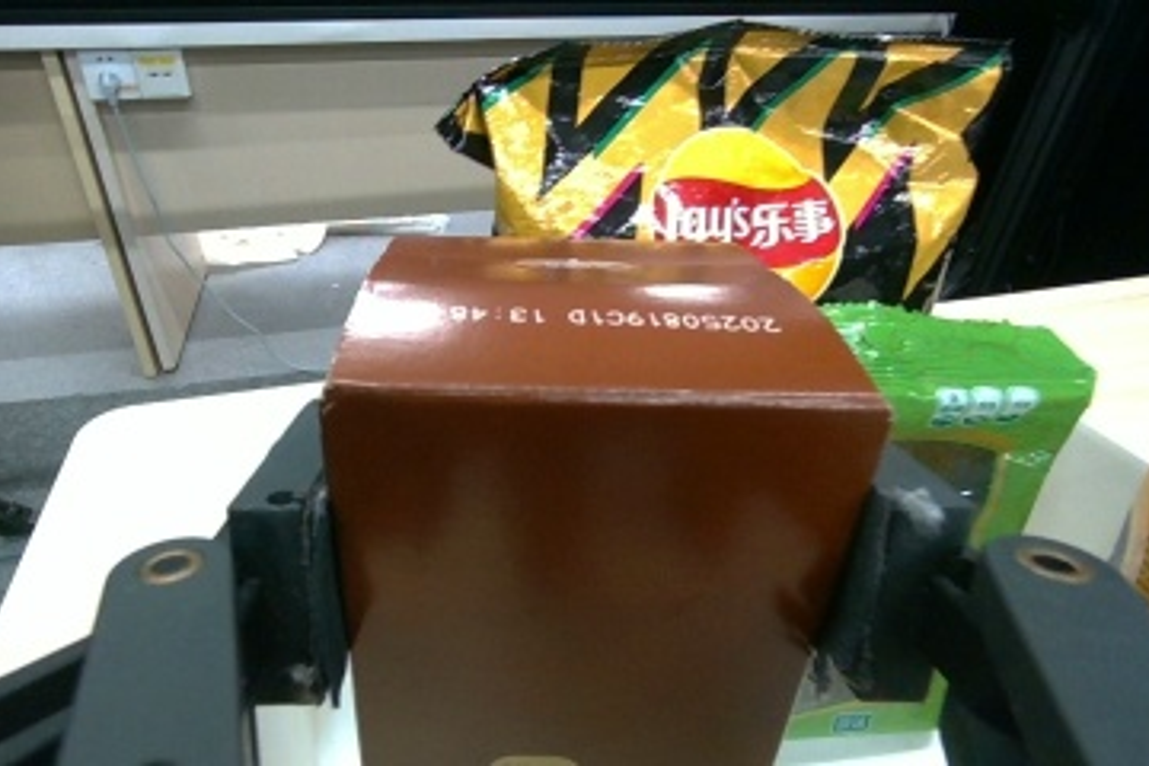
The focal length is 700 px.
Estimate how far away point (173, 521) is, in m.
0.311
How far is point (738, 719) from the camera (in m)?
0.088
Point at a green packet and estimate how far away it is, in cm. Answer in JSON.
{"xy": [975, 397], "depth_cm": 17.3}
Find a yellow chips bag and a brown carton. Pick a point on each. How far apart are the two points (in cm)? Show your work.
Yellow chips bag: pixel (722, 151), depth ≈ 18.8 cm
Brown carton: pixel (598, 493), depth ≈ 7.2 cm
Offset in the image plane ≈ 8.9 cm
Depth offset = 18.8 - 7.2 = 11.6 cm
Distance = sqrt(offset in the image plane^2 + depth offset^2) = sqrt(8.9^2 + 11.6^2) = 14.6 cm
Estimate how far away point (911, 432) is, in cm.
17.7
